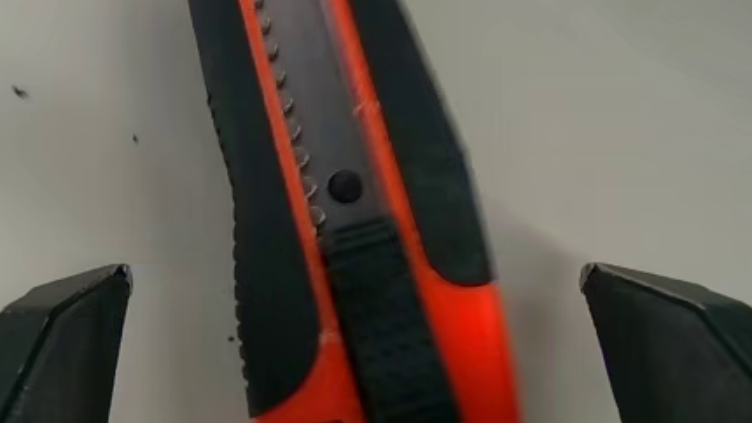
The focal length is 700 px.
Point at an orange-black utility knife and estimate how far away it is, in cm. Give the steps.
Location: (380, 381)
Opposite edges: (237, 238), (474, 202)
Size in the image = sqrt((474 - 237)^2 + (238 - 202)^2) = 240 px
Physical size ≈ 3.3 cm
Distance = focal length * physical size / size in the image = 700 * 3.3 / 240 = 9.6 cm
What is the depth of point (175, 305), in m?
0.105
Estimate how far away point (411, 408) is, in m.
0.090
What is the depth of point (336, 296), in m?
0.093
